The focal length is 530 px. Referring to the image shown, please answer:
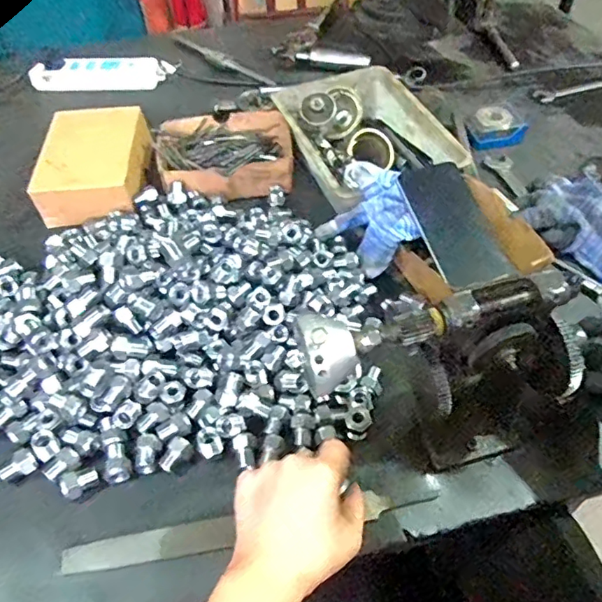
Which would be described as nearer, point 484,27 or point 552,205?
point 552,205

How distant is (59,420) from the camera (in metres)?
0.465

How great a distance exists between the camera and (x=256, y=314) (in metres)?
0.525

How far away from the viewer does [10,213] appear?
714 millimetres

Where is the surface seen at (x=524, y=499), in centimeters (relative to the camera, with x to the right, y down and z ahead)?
(18.7, 16.6, 44.0)

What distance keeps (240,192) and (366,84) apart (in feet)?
0.865

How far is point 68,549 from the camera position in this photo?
413mm

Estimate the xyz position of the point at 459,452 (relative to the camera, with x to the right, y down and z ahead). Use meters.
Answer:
(0.138, 0.132, 0.461)

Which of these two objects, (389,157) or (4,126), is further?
(4,126)

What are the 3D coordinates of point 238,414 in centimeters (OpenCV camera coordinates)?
(-5.5, 10.0, 46.7)

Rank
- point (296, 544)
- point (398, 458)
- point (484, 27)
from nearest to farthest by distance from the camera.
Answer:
1. point (296, 544)
2. point (398, 458)
3. point (484, 27)

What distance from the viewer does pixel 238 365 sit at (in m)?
0.497

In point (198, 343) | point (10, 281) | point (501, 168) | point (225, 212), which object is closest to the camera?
point (198, 343)

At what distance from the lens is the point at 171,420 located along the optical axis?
47.5cm

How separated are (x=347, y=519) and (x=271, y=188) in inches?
17.27

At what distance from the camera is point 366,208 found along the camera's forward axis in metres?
0.598

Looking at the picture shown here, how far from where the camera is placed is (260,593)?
31.9 centimetres

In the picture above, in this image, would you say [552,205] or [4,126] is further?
[4,126]

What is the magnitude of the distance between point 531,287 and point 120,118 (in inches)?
22.54

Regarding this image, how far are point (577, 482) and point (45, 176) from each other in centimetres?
66.0

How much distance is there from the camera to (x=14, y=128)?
835 mm

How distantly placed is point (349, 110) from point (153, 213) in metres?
0.311

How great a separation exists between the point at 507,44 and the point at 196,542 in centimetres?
95.4
